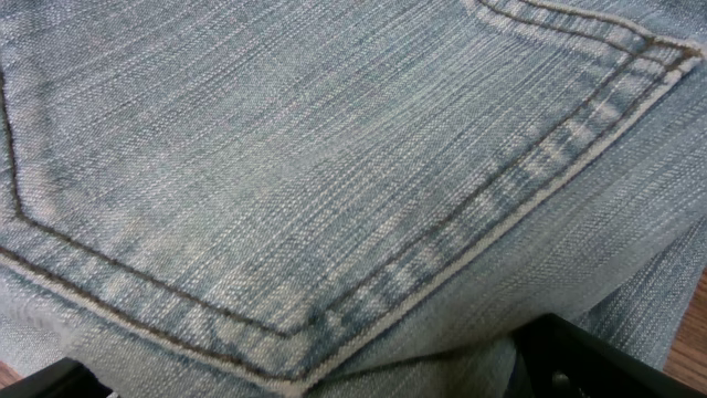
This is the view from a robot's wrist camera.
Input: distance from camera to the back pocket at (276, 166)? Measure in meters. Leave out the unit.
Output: 0.071
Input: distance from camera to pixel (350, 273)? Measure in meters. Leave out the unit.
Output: 0.061
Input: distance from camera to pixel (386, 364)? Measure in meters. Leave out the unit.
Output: 0.062
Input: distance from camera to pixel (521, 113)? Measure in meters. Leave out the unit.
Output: 0.075
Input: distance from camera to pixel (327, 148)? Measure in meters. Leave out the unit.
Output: 0.072
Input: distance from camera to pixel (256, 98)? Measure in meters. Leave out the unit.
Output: 0.078
